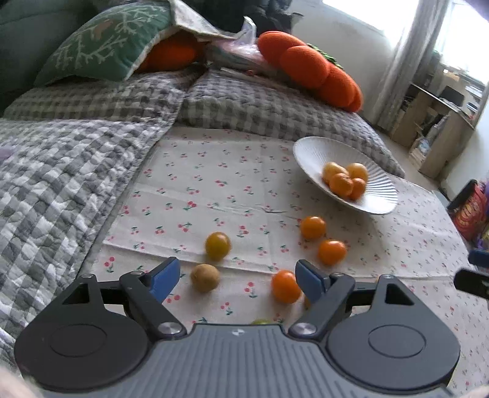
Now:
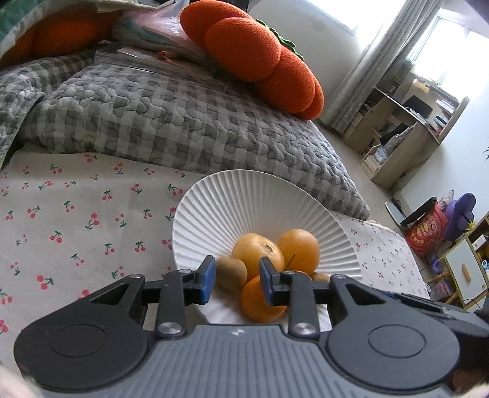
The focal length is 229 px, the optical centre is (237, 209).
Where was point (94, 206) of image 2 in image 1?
[242, 153]
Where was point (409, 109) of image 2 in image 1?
[442, 99]
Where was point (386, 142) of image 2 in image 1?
[427, 133]
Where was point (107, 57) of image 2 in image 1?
[214, 73]
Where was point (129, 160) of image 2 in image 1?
[252, 134]
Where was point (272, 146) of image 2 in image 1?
[333, 126]
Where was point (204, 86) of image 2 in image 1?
[284, 93]
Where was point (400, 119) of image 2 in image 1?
[437, 110]
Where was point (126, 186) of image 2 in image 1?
[257, 145]
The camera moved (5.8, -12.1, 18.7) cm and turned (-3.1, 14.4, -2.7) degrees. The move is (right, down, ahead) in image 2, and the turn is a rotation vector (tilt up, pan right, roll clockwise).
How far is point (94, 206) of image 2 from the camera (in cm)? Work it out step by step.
Match in image 1: (242, 153)
Lens distortion: too large to triangulate
Depth: about 19.8 cm
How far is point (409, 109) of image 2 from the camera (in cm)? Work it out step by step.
Match in image 1: (442, 99)
Lens distortion: too large to triangulate
Depth: about 137.1 cm
